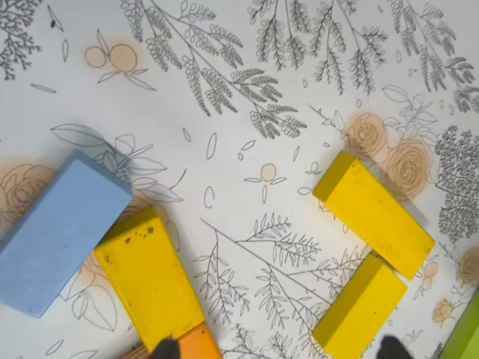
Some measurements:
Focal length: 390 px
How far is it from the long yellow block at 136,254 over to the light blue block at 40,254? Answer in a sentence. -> The light blue block at 40,254 lies at a distance from the long yellow block at 136,254 of about 3.7 cm.
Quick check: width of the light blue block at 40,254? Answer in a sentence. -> Measured across, the light blue block at 40,254 comes to 2.9 cm.
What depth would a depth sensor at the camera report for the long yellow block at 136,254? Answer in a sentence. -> The range from the camera to the long yellow block at 136,254 is 17.4 cm.
